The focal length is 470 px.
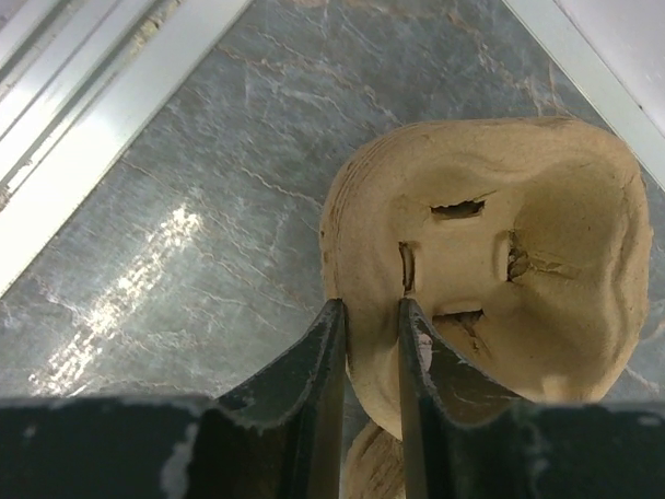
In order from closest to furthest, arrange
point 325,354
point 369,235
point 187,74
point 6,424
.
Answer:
1. point 6,424
2. point 325,354
3. point 369,235
4. point 187,74

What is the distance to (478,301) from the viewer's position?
0.589 ft

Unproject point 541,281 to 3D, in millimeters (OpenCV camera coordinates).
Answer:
(78, 12, 169)

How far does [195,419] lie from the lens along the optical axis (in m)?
0.03

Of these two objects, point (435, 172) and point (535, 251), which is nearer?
point (435, 172)

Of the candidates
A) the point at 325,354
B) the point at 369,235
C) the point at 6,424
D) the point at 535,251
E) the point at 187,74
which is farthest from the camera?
the point at 187,74

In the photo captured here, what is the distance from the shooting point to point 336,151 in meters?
0.22

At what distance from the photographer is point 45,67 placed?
0.21 metres

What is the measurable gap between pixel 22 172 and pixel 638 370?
1.096ft

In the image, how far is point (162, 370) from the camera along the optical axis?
0.738 feet

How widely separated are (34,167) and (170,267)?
0.07 meters

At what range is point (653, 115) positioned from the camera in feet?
0.78

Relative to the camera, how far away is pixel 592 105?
234mm

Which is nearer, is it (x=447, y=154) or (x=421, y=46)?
(x=447, y=154)

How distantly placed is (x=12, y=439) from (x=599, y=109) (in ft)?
0.89

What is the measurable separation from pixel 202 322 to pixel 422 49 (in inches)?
6.40

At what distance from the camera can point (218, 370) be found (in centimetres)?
22.9

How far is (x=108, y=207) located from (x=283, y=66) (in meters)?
0.10

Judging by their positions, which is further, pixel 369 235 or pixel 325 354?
pixel 369 235

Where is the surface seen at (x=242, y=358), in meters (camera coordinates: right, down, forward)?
(-0.042, 0.052, 0.229)

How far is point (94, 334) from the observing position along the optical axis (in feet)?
0.72

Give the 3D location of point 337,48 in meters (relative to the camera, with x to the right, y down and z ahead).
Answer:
(0.003, -0.090, 0.213)

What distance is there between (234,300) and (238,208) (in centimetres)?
4.3
